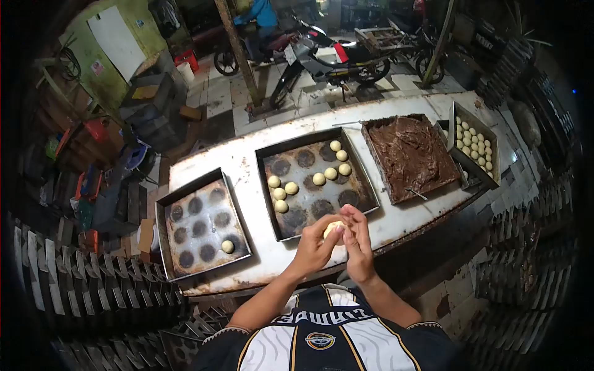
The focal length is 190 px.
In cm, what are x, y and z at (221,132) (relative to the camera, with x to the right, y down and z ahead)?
(-99.6, -70.6, 229.6)

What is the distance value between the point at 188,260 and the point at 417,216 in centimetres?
103.2

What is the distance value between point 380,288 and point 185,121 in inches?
117.72

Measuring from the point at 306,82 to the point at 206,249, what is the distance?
233.9cm

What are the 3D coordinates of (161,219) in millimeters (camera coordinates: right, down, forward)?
(-669, 164, 758)

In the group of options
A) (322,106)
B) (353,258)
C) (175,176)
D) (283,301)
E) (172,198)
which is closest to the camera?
(353,258)

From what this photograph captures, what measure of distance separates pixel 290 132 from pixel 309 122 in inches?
4.64

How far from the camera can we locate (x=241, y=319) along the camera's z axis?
1.135 feet

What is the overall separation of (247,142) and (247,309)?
2.546 feet

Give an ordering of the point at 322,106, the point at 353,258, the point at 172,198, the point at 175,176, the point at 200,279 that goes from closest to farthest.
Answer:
the point at 353,258 → the point at 200,279 → the point at 172,198 → the point at 175,176 → the point at 322,106

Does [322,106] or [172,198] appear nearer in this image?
[172,198]

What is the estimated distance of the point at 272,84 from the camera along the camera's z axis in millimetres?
2566

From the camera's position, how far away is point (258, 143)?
91.8cm

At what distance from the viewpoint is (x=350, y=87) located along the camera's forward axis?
2.43m

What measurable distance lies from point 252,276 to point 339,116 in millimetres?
877

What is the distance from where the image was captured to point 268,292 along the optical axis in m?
0.36

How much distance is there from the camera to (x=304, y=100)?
2.30 m

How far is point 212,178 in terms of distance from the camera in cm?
84.3

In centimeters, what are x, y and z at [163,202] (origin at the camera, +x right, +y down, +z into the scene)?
(-66.9, 8.1, 78.0)

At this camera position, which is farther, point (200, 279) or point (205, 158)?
point (205, 158)

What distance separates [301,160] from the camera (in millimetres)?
863

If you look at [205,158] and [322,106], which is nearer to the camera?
[205,158]

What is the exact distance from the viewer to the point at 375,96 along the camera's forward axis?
2451 mm
